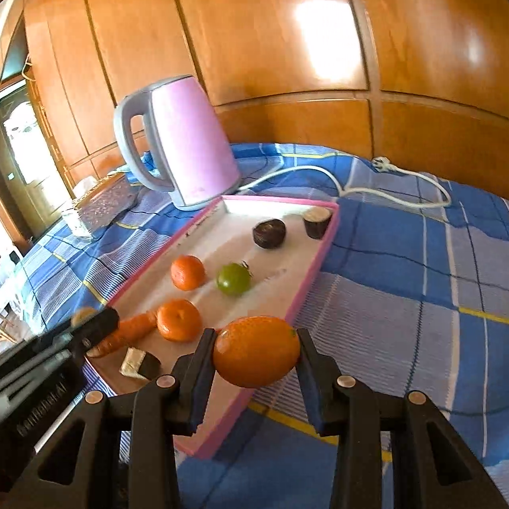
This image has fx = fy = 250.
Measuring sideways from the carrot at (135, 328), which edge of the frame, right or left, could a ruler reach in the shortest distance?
left
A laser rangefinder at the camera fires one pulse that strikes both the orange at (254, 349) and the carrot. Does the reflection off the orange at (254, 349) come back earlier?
yes
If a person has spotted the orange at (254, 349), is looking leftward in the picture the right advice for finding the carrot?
yes
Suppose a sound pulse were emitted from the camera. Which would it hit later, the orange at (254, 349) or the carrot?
the carrot
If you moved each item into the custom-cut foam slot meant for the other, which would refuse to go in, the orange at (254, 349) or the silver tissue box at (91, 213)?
the silver tissue box
